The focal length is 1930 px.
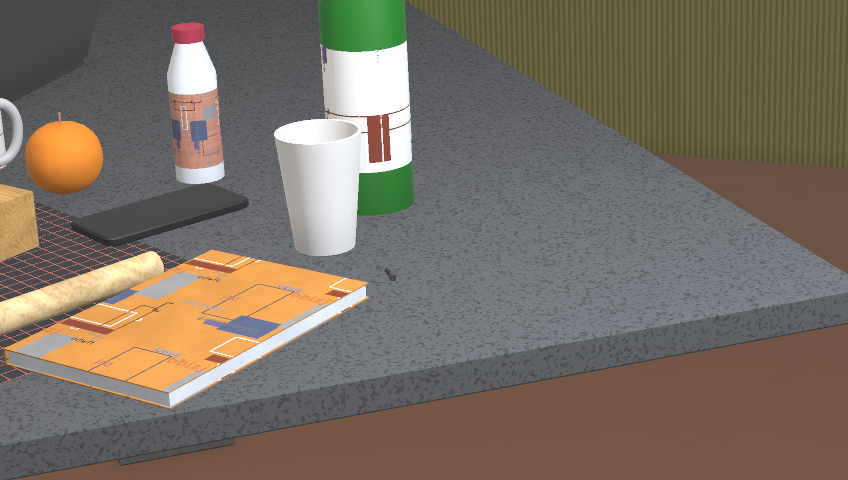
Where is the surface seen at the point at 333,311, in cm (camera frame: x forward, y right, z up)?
(149.8, -7.0, -5.5)

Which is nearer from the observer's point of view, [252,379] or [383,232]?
[252,379]

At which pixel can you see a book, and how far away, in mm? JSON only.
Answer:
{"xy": [186, 327], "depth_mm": 1457}

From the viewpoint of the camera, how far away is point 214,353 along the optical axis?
55.42 inches

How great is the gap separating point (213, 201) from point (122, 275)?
8.51 inches

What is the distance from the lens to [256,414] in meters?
1.370

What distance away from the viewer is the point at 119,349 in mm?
1423

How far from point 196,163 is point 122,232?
162mm

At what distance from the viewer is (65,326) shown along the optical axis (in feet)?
4.822

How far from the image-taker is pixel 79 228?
1703 millimetres

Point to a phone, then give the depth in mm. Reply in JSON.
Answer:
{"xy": [159, 214], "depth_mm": 1724}

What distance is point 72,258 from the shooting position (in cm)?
165.0

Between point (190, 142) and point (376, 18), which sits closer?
point (376, 18)

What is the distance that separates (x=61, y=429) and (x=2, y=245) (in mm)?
362

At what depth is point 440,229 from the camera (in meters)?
1.679

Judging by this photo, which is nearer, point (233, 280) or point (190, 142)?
point (233, 280)

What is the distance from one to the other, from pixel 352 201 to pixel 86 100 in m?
0.605

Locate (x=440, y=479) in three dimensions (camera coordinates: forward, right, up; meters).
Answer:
(3.192, 0.027, -0.395)

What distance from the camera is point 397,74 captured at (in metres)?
1.692
